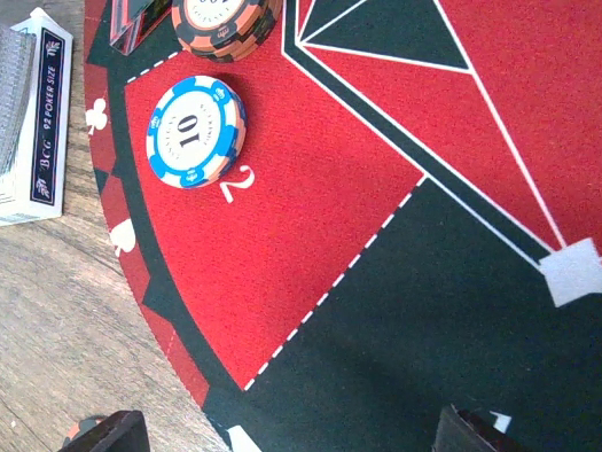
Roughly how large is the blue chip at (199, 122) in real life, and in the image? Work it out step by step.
Actual span: about 3.9 cm
Endpoints: (178, 187), (214, 79)
Apparent span = sqrt((214 - 178)^2 + (187 - 79)^2) = 114 px
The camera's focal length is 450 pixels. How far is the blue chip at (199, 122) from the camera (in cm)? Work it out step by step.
Distance = focal length * actual span / apparent span = 450 * 3.9 / 114 = 15.4 cm
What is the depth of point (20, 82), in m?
0.196
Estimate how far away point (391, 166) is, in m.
0.132
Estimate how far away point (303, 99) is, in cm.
14.8
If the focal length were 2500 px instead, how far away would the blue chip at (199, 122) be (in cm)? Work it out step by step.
Distance = focal length * actual span / apparent span = 2500 * 3.9 / 114 = 85.5 cm
